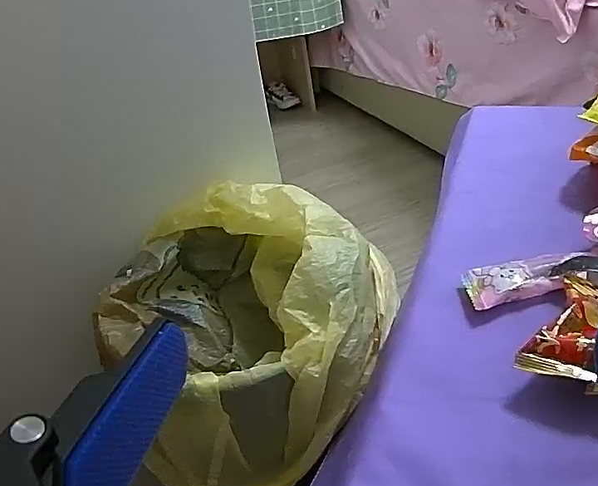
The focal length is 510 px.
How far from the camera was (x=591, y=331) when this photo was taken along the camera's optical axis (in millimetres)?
254

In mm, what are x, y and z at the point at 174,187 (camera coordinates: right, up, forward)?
(-113, 48, 450)

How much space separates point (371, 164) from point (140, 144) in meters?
1.215

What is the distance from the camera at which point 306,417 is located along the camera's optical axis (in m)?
0.334

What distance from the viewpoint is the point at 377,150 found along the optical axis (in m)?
1.644

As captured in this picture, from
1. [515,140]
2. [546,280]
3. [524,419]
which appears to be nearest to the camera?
[524,419]

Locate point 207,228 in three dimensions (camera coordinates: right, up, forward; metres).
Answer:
(-0.084, 0.013, 0.461)

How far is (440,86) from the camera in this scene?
4.309 ft

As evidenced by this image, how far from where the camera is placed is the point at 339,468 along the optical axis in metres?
0.265

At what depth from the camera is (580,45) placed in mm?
806

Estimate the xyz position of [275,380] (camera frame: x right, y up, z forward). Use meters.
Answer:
(-0.017, -0.088, 0.318)

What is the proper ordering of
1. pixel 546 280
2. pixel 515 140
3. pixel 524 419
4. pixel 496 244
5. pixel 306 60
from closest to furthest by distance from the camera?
pixel 524 419, pixel 546 280, pixel 496 244, pixel 515 140, pixel 306 60

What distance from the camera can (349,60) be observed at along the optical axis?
1.769 metres

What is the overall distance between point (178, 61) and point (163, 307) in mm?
203

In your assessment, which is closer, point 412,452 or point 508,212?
point 412,452

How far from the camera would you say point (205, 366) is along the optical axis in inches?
15.54

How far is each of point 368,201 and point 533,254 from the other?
105.4 cm

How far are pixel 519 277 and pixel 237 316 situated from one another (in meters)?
0.253

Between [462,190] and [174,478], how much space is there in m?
0.354

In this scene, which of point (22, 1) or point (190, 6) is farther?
point (190, 6)

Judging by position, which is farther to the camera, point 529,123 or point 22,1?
point 529,123

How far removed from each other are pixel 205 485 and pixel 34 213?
0.864ft

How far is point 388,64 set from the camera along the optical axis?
60.60 inches
